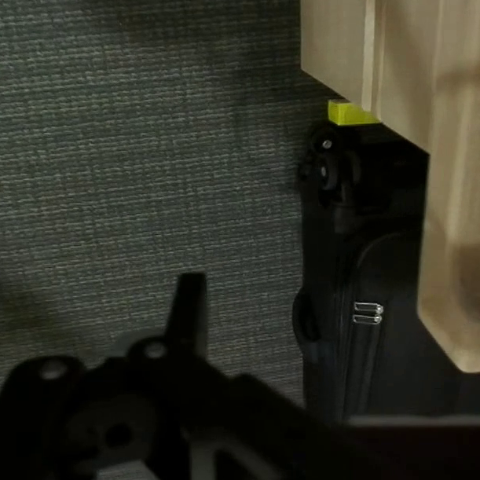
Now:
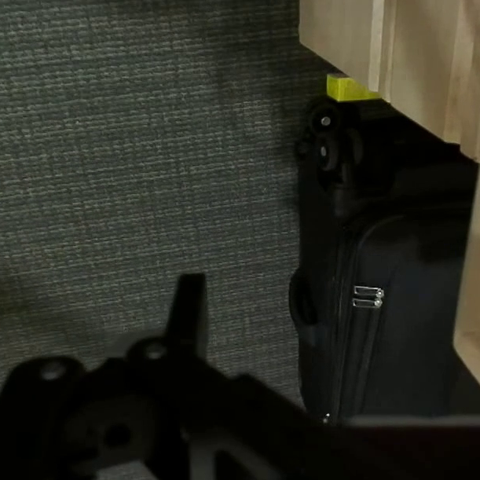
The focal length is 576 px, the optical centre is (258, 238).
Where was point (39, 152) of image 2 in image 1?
[53, 171]
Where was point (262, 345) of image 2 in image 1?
[267, 363]
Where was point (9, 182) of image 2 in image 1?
[24, 201]
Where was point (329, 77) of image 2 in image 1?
[330, 102]
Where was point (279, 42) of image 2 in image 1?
[282, 69]
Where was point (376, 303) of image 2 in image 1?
[376, 319]
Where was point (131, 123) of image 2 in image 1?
[141, 145]
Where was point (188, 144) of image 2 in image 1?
[195, 165]
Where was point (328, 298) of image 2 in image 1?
[329, 314]
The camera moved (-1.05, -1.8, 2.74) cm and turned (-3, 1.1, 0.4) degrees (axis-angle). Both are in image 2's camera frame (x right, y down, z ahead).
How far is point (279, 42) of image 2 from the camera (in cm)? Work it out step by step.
Same point in image 1: (282, 69)
Lens distortion: small
With the camera's turn undone = (282, 69) rotated by (3, -1.1, -0.4) degrees = (270, 36)
Disparity in x = 270 - 279 = -9 px, too small to triangulate
Depth ≈ 81.2 cm
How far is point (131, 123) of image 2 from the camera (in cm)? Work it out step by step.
Same point in image 1: (141, 145)
Lens distortion: small
With the camera's turn undone = (141, 145) rotated by (3, -1.1, -0.4) degrees = (127, 114)
Disparity in y = 114 - 123 = -9 px, too small to triangulate
Depth ≈ 82.5 cm
